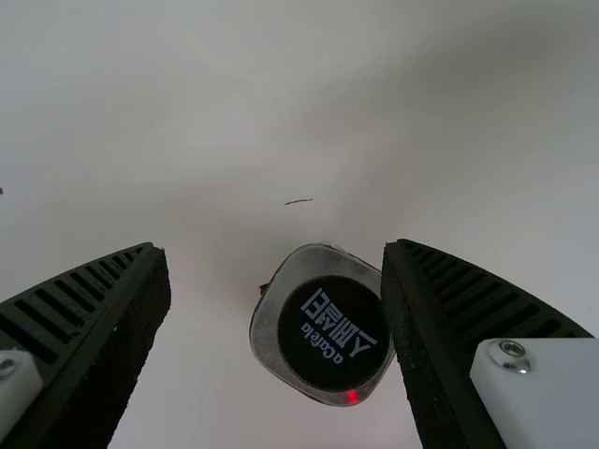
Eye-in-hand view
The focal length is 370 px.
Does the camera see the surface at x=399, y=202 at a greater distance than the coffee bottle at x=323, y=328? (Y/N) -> Y
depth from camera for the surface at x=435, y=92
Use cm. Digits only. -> 31.6
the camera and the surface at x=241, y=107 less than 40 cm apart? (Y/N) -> Y
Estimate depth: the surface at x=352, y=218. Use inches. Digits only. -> 11.7
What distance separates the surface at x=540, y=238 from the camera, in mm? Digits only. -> 289
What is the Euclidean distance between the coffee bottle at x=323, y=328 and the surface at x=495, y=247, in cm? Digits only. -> 22.4
